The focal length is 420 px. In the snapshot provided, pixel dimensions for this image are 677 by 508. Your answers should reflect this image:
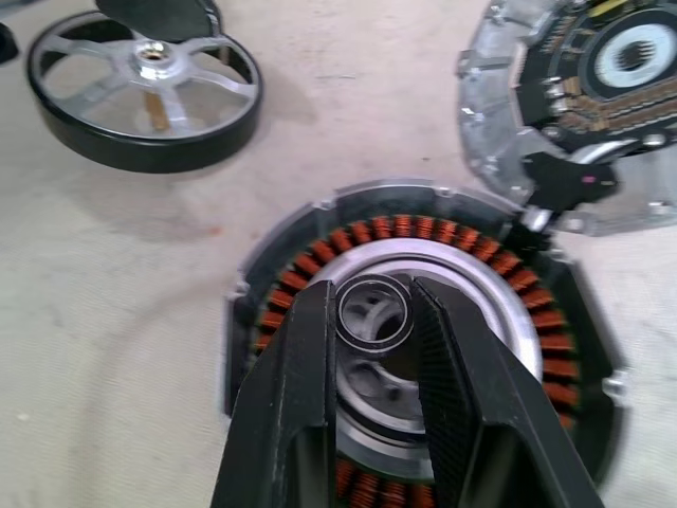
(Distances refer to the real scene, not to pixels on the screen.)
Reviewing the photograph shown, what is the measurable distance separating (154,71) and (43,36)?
0.041 meters

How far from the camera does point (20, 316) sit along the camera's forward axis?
0.414 feet

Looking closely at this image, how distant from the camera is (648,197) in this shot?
87 mm

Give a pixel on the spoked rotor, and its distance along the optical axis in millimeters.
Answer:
[142,85], 142 millimeters

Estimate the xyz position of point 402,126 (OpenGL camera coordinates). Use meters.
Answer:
(0.027, 0.050, -0.162)

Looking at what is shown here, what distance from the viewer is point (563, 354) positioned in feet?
0.327

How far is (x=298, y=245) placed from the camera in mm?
113

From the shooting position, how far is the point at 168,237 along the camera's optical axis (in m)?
0.140

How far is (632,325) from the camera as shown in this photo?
115 millimetres

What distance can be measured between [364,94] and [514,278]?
0.103m

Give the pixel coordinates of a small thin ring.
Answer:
[372,310]

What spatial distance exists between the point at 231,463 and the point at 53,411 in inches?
3.54

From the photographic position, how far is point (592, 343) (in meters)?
0.098

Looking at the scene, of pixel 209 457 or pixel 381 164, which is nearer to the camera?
pixel 209 457

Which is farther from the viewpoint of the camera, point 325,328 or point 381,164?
point 381,164

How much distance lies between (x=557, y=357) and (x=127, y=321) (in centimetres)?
11.9

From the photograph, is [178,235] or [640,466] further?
[178,235]

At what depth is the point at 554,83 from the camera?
0.336 ft

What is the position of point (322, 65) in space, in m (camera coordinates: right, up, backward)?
(-0.005, 0.084, -0.184)
